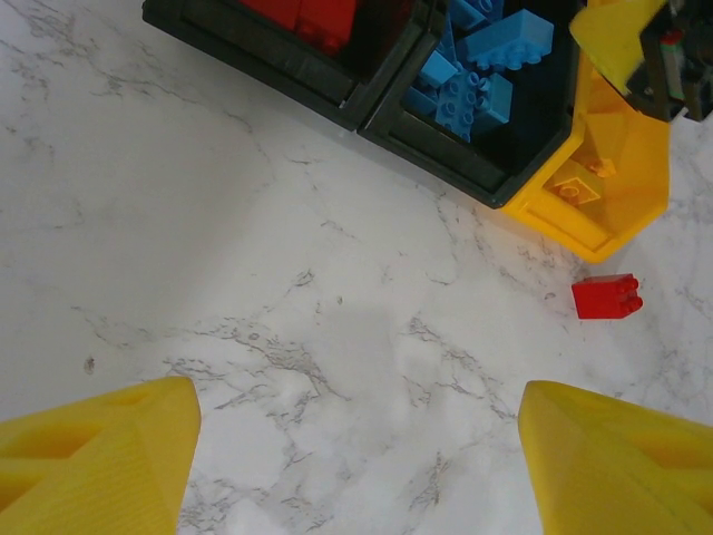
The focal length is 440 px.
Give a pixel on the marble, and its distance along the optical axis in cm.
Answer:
(279, 279), 25.1 cm

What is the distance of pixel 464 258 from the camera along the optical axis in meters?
0.32

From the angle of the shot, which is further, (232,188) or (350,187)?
(350,187)

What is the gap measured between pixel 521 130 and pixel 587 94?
0.05 m

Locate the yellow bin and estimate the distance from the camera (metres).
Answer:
(624,167), 0.358 metres

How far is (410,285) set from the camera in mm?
297

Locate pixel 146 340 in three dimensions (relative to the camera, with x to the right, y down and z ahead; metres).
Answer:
(-0.102, 0.037, 0.213)

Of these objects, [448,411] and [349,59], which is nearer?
[349,59]

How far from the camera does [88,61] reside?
0.21 metres

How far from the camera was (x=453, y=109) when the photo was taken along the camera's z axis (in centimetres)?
30.1

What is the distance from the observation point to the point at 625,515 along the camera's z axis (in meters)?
0.06

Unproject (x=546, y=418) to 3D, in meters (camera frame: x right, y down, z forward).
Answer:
(0.036, 0.029, 0.082)

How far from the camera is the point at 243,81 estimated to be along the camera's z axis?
0.25 meters

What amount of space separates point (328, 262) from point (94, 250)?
4.89 inches

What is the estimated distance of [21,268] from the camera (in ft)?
0.63

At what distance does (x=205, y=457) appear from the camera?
0.22 metres

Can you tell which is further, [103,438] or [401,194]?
[401,194]

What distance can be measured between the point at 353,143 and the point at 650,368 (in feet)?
1.26

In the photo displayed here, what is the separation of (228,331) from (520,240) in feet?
0.81
